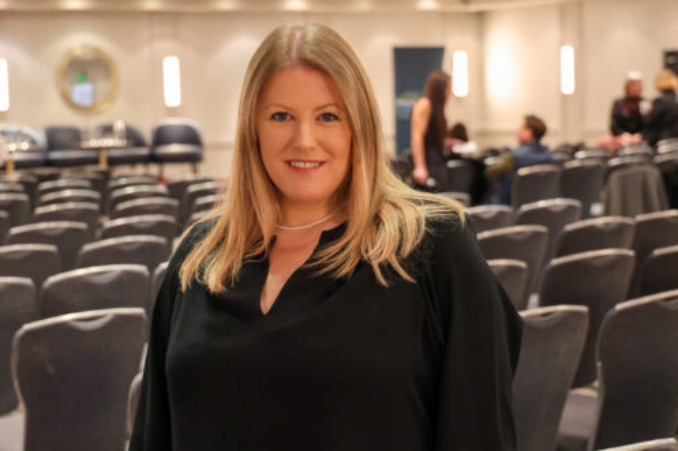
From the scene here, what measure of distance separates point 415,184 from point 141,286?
15.8ft

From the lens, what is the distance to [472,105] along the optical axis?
75.3 feet

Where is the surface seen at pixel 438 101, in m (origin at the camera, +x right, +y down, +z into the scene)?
(0.82, -1.02, 9.62)

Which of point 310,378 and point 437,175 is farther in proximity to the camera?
point 437,175

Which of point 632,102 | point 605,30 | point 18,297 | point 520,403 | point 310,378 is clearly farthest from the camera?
point 605,30

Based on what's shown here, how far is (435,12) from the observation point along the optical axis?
72.8 ft

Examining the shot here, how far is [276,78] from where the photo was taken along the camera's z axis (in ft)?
6.20

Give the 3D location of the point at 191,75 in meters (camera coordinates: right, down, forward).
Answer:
(-2.64, -2.69, 20.84)

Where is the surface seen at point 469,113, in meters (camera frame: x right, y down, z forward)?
(2.55, -2.18, 22.88)

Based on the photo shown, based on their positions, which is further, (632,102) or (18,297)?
(632,102)

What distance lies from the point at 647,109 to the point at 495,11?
6.73m

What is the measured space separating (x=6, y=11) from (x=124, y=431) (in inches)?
661

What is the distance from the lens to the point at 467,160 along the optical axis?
11.1 metres

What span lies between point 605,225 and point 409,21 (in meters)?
16.3

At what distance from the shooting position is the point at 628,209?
30.7 ft

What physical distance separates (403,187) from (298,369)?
387mm

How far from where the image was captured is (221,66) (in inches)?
827

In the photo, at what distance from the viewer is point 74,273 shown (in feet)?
16.2

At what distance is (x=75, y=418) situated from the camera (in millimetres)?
3938

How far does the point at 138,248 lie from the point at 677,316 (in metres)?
3.16

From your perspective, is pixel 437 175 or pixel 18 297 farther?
pixel 437 175

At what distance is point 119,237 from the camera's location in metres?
6.72

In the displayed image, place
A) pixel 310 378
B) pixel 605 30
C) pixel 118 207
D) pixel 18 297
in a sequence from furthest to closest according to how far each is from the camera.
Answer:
1. pixel 605 30
2. pixel 118 207
3. pixel 18 297
4. pixel 310 378
